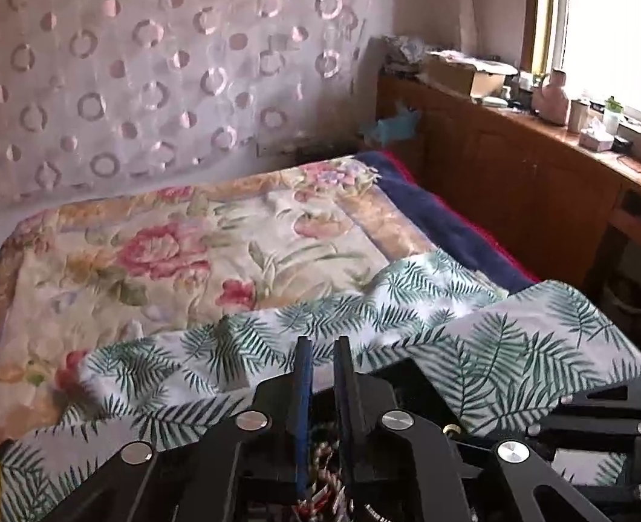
**Depth comparison between the spot at (161, 20) and the spot at (477, 38): which is farther?**
spot at (477, 38)

**What is the distance between the camera and the spot at (571, 216), in feet? Digits only.**
3.8

**Say the depth of the spot at (32, 211). (in feet) Digits only.**
5.1

**Estimate how far the spot at (571, 216) lies from the spot at (161, 20) in the physical scene. (in feet) Digits only.**
6.5

**What's the camera's distance to the spot at (547, 395), in feet? Digits only.**
1.0

**please estimate depth for the spot at (357, 324)
(in feet) Digits only.**
2.3

**How far does the spot at (332, 104) lie from the point of view of this shot, in feet? Digits only.**
6.5

